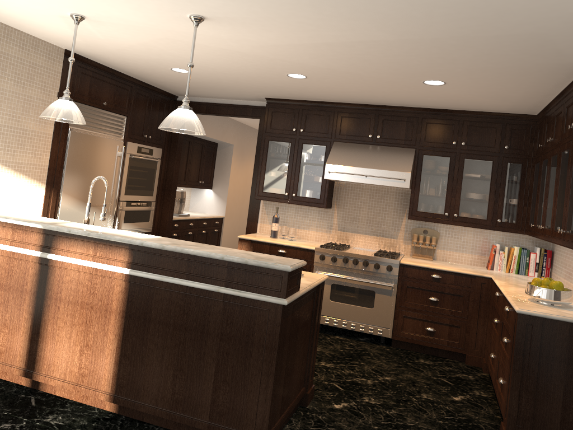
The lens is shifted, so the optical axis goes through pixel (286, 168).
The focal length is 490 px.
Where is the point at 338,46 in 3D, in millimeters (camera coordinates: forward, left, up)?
(3608, -378, 891)

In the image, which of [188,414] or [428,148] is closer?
[188,414]

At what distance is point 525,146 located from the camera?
518 cm

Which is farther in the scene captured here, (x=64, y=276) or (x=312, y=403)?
(x=312, y=403)

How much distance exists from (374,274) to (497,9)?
324 cm

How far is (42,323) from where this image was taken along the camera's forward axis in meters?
3.20

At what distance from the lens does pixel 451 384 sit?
169 inches

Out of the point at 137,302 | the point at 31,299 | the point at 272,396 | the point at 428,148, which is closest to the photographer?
the point at 272,396

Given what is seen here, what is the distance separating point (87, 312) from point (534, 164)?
441cm

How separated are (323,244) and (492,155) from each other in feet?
6.74

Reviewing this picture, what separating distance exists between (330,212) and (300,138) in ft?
3.21

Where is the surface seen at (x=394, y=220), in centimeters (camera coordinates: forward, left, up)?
(581, -127, -62)

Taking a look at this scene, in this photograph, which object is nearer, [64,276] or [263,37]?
[64,276]

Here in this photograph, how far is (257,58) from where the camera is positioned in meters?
4.24

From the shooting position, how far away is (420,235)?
5.59 metres

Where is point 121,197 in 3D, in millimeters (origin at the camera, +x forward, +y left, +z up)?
(5838, 1947, -343)

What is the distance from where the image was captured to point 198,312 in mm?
2886

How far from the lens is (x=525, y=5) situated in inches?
99.5

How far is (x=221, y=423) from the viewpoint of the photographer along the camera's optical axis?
2.79 metres

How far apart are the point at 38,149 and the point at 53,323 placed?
6.58 ft

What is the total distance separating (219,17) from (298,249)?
298 centimetres

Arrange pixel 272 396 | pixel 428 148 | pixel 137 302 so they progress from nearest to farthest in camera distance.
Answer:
1. pixel 272 396
2. pixel 137 302
3. pixel 428 148

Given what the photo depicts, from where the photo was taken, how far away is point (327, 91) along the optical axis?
207 inches
